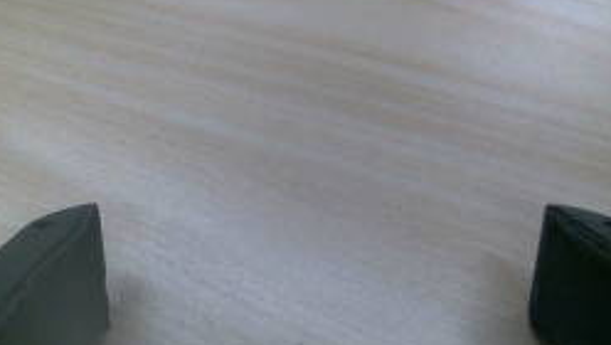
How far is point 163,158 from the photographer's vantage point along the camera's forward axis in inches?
5.37

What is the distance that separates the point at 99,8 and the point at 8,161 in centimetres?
5.7

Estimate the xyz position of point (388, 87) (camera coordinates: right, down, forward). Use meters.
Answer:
(0.022, -0.023, 0.150)

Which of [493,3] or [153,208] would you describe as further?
[493,3]

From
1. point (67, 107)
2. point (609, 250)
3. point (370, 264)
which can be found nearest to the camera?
point (609, 250)

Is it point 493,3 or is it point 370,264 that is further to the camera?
point 493,3

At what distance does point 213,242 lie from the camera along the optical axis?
4.92 inches

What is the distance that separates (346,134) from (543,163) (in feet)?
0.164

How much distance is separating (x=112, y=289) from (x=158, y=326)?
15mm

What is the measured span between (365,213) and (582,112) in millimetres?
66

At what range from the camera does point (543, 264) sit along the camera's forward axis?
0.093 meters

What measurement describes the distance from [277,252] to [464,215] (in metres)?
0.046

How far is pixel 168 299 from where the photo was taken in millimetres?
117

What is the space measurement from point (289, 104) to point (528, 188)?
64 millimetres

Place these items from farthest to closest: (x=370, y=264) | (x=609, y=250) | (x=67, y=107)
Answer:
1. (x=67, y=107)
2. (x=370, y=264)
3. (x=609, y=250)

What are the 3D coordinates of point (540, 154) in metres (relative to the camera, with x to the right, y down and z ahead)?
(0.059, -0.005, 0.140)

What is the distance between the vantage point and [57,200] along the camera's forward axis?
13.2 cm

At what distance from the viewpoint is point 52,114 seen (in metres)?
0.143

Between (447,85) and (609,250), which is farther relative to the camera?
(447,85)

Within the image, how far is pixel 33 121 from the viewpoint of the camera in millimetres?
142

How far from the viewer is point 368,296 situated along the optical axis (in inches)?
4.70

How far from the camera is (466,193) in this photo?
0.438ft

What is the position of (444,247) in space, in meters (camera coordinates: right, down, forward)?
(0.032, 0.018, 0.126)
